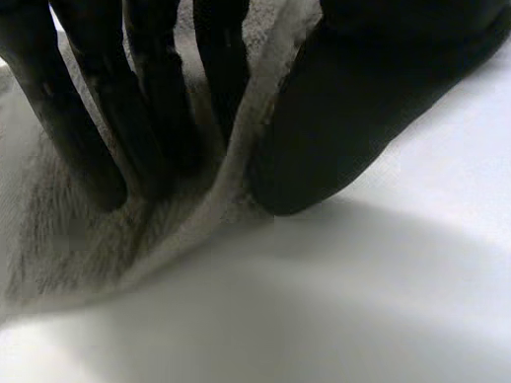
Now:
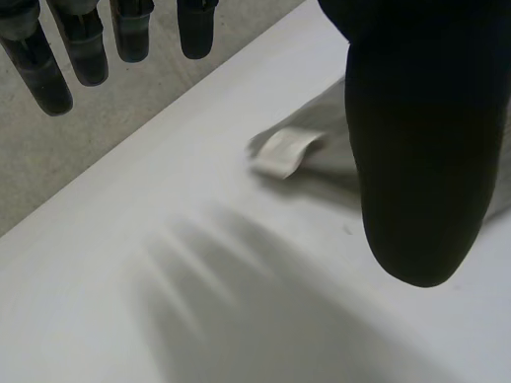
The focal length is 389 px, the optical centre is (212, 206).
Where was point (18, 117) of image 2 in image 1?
out of view
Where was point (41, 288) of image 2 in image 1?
out of view
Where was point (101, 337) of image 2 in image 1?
out of view
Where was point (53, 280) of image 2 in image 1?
out of view
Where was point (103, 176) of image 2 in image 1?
out of view
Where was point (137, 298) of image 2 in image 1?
out of view
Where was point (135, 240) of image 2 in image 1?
out of view
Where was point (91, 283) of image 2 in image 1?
out of view
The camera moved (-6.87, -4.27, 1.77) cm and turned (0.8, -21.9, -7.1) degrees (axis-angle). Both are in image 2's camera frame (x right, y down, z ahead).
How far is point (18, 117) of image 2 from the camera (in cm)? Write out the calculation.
Same point in image 1: out of view, so can't triangulate
Depth by eye: about 58.5 cm
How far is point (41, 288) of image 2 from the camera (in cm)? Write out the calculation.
Same point in image 1: out of view, so can't triangulate
Depth by eye: about 38.5 cm
